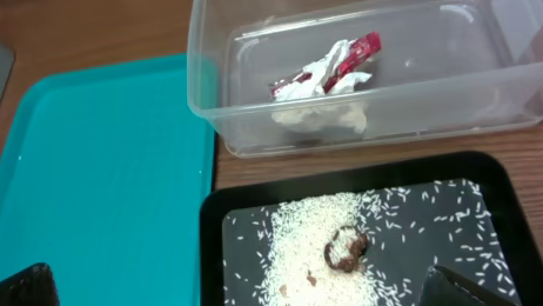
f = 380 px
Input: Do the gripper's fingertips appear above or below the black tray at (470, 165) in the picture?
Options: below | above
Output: below
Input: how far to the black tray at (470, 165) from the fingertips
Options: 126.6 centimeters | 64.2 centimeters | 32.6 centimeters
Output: 32.6 centimeters
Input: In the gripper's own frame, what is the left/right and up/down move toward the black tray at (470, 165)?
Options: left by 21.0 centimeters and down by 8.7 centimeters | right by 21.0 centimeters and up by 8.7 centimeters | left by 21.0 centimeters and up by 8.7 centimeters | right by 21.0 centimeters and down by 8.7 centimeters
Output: right by 21.0 centimeters and down by 8.7 centimeters
